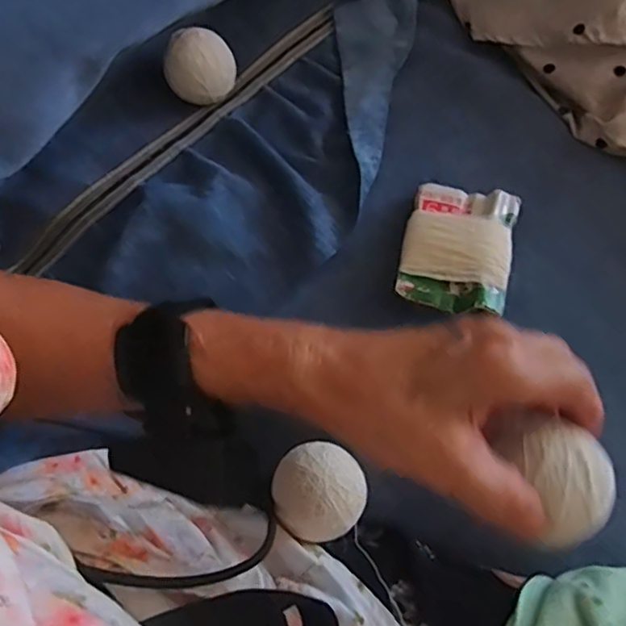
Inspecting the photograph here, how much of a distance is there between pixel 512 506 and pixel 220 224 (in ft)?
0.926

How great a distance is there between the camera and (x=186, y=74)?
0.476 metres

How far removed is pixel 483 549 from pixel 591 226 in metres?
0.259

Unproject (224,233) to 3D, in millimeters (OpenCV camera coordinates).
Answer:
(-64, -57, 434)

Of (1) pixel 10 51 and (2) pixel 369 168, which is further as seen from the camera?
(2) pixel 369 168

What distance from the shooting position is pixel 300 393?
0.248 m

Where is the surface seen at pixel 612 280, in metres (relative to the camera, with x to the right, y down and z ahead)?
(0.222, -0.024, 0.446)

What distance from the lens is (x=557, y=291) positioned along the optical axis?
0.432 metres

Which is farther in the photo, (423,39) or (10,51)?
(423,39)

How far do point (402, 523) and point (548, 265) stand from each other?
21.4cm

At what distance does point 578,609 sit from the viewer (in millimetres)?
314

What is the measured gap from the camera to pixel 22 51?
37.2 cm

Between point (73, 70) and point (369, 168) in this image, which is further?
point (369, 168)

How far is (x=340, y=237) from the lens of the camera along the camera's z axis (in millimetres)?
435

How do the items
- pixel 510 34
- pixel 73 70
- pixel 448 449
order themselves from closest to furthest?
pixel 448 449
pixel 73 70
pixel 510 34

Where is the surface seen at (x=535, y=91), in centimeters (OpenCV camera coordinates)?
(19.8, -19.7, 53.6)

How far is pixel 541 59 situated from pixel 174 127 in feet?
1.056

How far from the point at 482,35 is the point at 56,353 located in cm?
47.0

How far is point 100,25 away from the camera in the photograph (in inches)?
15.75

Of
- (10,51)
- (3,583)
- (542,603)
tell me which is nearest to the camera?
(3,583)

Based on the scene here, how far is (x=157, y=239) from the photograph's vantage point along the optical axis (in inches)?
16.73

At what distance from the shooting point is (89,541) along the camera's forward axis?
0.282 m

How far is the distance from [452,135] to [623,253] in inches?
6.43
